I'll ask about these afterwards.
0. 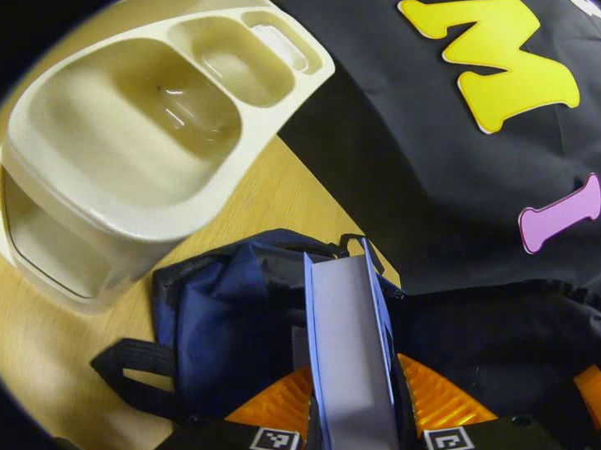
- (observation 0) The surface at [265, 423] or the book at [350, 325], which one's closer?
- the surface at [265, 423]
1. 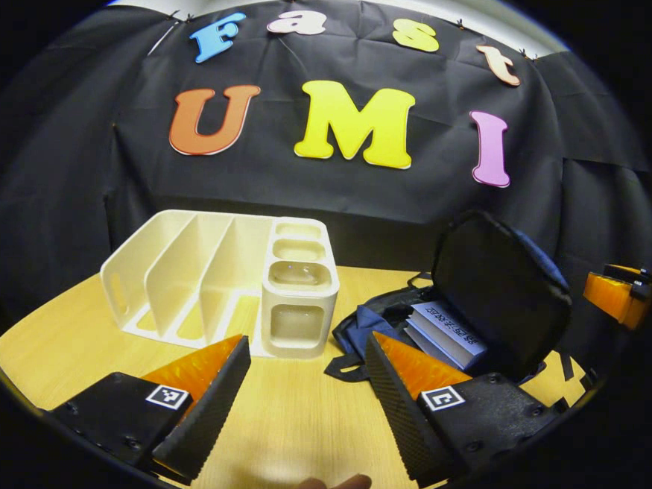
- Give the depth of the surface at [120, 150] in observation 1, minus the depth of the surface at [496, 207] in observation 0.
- 3.7 inches
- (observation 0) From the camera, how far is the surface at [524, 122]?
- 13.4 inches
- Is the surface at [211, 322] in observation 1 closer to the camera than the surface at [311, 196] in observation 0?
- yep
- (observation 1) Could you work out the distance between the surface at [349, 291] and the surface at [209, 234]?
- 13.9 inches
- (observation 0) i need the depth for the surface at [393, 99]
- 15.3 inches
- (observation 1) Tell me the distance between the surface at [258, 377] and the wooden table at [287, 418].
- 3.2 inches
